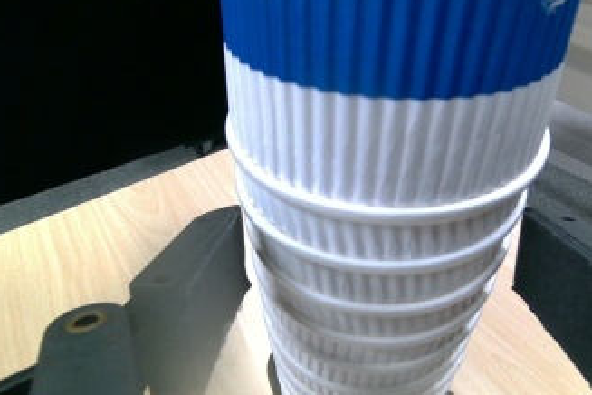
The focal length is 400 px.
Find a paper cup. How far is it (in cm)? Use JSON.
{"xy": [391, 102], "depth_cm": 5.0}
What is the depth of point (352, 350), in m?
0.086
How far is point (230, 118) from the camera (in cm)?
7.1
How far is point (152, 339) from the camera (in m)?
0.068
